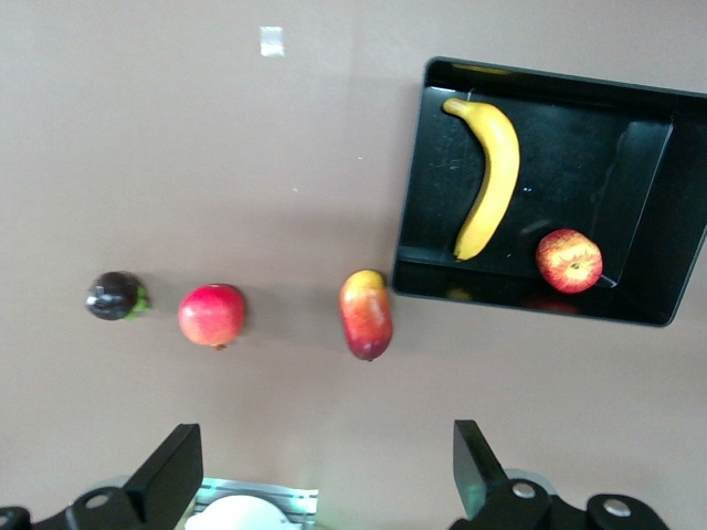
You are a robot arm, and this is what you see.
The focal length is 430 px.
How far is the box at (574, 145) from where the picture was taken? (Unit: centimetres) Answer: 51.2 cm or so.
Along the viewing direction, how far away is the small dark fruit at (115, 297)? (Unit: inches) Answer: The small dark fruit at (115, 297) sits about 21.1 in away.
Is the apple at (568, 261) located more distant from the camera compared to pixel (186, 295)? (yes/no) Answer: no
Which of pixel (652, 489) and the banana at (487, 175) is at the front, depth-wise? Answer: Closer: the banana at (487, 175)
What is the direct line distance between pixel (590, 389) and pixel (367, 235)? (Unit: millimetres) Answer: It's about 398 mm.
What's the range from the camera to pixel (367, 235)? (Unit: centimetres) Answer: About 55.6 cm.
